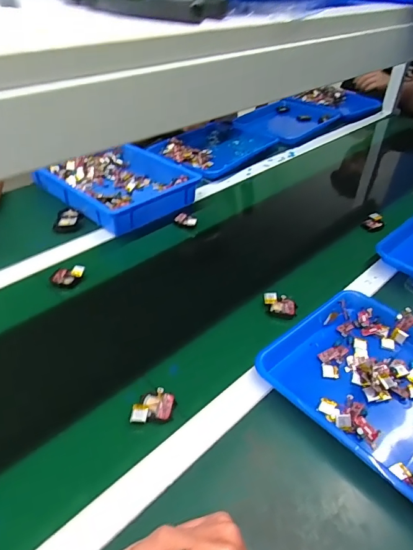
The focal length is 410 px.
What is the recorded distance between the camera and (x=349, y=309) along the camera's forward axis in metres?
0.65

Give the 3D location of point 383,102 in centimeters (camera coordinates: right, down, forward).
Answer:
(64.5, -62.9, 150.8)

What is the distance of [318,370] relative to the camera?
22.42 inches

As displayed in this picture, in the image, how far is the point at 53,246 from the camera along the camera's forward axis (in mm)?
798

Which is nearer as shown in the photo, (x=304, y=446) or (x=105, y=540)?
(x=105, y=540)

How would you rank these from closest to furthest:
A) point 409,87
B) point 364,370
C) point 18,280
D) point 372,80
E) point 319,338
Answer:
1. point 364,370
2. point 319,338
3. point 18,280
4. point 372,80
5. point 409,87

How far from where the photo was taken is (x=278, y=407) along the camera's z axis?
51.0 centimetres

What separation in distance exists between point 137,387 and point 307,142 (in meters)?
0.96

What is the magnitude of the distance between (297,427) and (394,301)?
35.2cm

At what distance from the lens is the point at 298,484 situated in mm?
454

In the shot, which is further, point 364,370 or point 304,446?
point 364,370

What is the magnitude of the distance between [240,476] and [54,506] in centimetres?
19.7

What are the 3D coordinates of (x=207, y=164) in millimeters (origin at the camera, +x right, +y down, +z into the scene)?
(2, -289, 1081)

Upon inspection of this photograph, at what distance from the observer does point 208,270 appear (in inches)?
54.21

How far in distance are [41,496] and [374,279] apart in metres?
0.60

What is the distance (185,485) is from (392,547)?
0.704 ft

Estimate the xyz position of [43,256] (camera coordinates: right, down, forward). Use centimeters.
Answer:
(-29.4, -3.4, 74.8)

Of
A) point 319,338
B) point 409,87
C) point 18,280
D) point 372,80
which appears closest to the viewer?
point 319,338

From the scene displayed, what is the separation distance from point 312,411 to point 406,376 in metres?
0.16

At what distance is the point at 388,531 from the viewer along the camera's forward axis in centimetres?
41.8

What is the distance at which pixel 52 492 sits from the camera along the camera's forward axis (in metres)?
0.43

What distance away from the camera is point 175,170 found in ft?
3.31

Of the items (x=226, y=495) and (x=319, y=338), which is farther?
(x=319, y=338)
